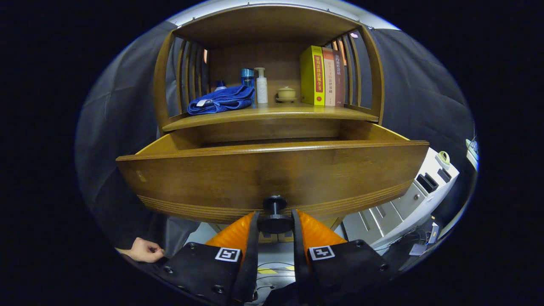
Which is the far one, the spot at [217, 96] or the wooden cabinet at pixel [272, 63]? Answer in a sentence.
Comparing the spot at [217, 96] with the wooden cabinet at pixel [272, 63], the object at greater depth is the wooden cabinet at pixel [272, 63].
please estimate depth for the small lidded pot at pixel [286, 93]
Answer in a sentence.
The estimated depth of the small lidded pot at pixel [286, 93] from the camera is 0.482 m.
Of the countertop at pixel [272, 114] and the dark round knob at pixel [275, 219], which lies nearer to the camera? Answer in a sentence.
Checking the countertop at pixel [272, 114] against the dark round knob at pixel [275, 219], the one with less depth is the dark round knob.
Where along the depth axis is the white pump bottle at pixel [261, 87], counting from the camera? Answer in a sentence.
The distance from the camera to the white pump bottle at pixel [261, 87] is 0.497 m.
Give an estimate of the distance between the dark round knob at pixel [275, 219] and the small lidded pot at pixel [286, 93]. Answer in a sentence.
Measured in 3D, the distance from the dark round knob at pixel [275, 219] to the small lidded pot at pixel [286, 93] is 0.508 m.
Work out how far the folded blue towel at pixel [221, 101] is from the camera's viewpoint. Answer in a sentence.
The estimated depth of the folded blue towel at pixel [221, 101] from the camera is 0.324 m.
